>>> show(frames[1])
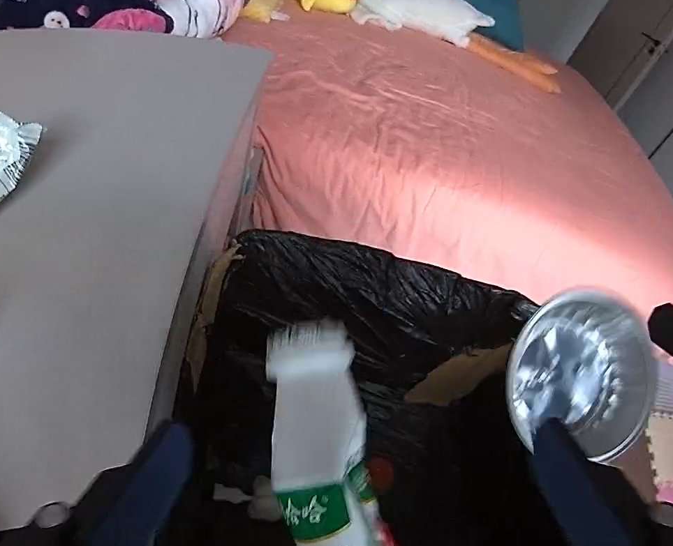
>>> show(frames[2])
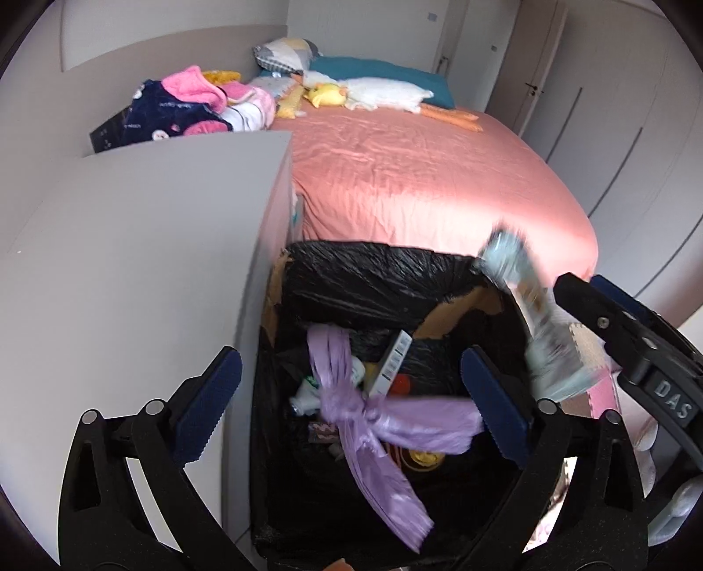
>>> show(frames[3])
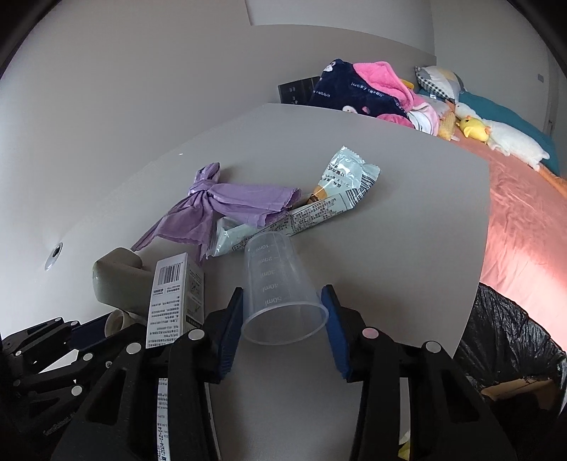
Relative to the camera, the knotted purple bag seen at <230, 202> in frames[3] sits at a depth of 16.3 centimetres.
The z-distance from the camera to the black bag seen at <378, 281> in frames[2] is 38.1 centimetres.
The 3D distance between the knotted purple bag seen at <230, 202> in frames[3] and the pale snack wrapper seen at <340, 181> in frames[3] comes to 8.4 centimetres.
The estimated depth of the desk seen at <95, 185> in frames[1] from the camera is 22.2 centimetres.
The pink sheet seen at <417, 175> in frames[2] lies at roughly 88.2 centimetres from the camera.
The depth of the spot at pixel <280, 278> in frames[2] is 33.0 centimetres.
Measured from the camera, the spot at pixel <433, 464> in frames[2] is 34.4 centimetres away.
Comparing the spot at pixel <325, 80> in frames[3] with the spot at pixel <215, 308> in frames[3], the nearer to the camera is the spot at pixel <215, 308> in frames[3].
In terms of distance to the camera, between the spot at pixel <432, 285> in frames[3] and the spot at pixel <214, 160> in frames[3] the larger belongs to the spot at pixel <214, 160> in frames[3].
